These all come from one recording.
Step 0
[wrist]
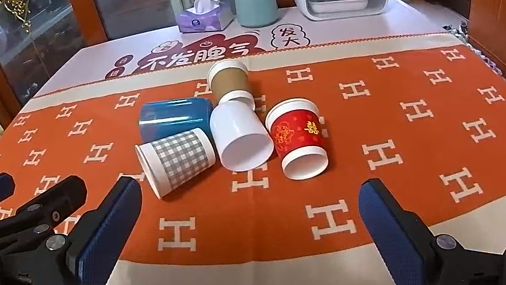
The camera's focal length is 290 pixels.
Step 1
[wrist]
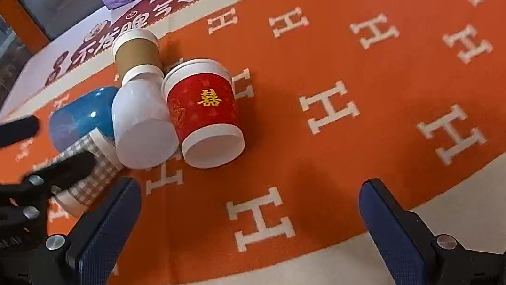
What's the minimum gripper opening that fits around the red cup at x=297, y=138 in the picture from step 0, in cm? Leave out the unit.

5.8

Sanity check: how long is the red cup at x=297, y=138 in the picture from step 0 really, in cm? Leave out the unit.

10.0

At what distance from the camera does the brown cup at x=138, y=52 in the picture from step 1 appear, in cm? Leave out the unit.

33.9

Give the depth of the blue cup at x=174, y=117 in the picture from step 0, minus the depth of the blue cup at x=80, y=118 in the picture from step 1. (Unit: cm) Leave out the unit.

9.0

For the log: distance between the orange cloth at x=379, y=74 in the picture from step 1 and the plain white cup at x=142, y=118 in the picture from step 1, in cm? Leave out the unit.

23.1

